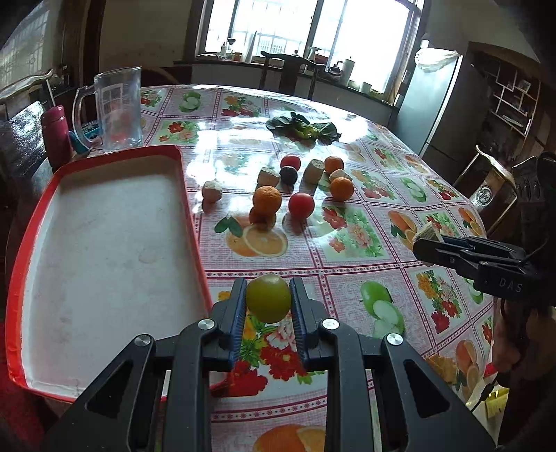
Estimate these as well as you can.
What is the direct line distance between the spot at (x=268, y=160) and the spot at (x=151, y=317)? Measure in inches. Approx. 11.3 in.
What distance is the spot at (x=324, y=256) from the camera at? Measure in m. Approx. 0.224 m.
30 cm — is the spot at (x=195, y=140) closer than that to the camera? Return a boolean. False
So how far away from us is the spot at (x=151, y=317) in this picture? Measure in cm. Approx. 14.3 cm.
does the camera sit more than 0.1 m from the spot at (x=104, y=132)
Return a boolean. True
